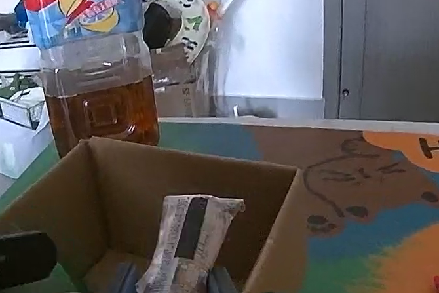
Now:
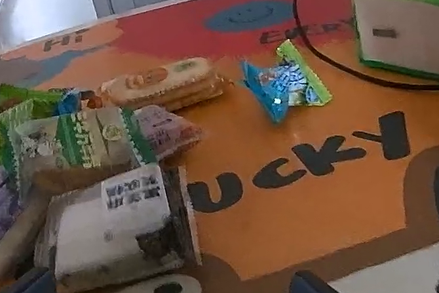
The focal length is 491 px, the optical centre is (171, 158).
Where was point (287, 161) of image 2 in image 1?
out of view
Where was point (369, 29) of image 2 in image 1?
out of view
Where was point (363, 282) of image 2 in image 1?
out of view
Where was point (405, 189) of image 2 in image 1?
out of view
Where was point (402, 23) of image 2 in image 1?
out of view
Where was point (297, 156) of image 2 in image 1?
out of view
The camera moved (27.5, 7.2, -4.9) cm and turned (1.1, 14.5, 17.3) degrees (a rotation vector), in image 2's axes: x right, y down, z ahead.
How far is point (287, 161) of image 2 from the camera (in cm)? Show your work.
Same point in image 1: out of view, so can't triangulate
Depth ≈ 26.9 cm
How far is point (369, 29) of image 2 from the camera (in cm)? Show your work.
Same point in image 1: out of view, so can't triangulate
Depth ≈ 31.6 cm
